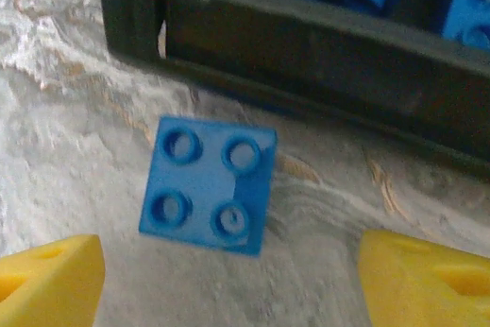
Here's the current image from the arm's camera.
Input: Suppose the blue brick @ (486,18) leans over sideways onto the blue lego @ (208,190). Which side of the blue brick @ (486,18) should be propped, left or right, camera's view?
Output: left
Input: Which direction, right or left, should a viewer glance to move from the blue lego @ (208,190) over to the blue brick @ (486,18) in this picture?
Output: right
